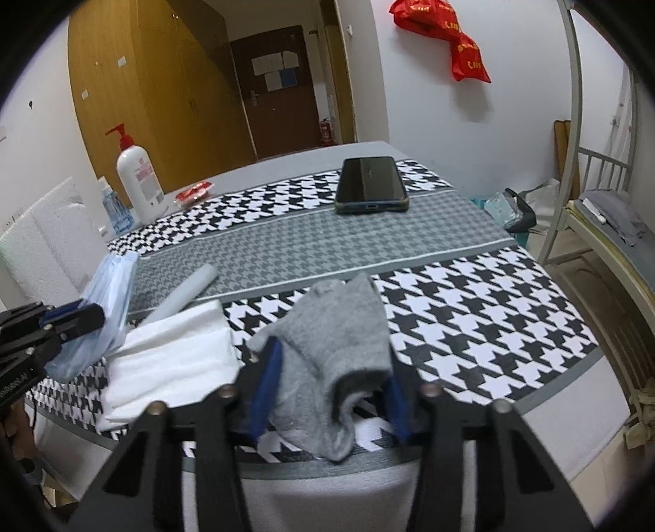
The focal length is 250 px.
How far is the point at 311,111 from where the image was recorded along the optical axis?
309.7 centimetres

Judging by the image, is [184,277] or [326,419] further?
[184,277]

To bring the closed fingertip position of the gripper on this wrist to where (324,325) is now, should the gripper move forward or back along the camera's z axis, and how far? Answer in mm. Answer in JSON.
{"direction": "back", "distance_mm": 24}

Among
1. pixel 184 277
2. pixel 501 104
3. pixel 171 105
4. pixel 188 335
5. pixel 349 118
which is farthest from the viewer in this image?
pixel 349 118

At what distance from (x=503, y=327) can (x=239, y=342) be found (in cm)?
16.9

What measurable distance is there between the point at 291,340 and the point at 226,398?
1.76 inches

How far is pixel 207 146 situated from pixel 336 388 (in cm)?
231.4

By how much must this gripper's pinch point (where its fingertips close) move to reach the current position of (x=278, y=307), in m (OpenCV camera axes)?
(-0.035, -0.016, 0.042)

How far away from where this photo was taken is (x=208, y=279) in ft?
0.645

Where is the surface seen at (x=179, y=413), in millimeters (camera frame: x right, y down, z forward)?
(-51, 46, 66)

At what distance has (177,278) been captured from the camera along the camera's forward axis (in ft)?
0.719

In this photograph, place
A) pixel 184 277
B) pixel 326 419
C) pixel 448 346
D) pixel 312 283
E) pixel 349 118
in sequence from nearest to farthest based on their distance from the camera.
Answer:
1. pixel 326 419
2. pixel 448 346
3. pixel 312 283
4. pixel 184 277
5. pixel 349 118

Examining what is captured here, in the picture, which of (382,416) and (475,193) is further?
(475,193)

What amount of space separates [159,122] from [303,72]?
8.666ft

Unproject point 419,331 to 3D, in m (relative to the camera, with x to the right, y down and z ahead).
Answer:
(0.054, 0.031, 0.139)

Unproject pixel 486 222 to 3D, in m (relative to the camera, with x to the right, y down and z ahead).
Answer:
(0.156, -0.055, 0.208)

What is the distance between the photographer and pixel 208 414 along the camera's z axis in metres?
0.063

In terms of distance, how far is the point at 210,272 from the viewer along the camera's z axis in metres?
0.199

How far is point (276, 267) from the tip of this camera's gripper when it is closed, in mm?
98

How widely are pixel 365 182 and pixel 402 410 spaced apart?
26.0 centimetres

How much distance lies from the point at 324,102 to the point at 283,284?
3.832 meters

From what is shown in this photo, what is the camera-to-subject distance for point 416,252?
0.625ft

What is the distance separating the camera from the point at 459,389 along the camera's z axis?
107 mm

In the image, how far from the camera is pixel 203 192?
36.4 cm

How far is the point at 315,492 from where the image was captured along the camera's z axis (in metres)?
0.082

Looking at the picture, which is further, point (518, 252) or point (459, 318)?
point (518, 252)

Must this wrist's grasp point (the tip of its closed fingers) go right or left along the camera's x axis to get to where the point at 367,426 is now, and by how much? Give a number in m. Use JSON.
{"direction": "right", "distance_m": 0.018}
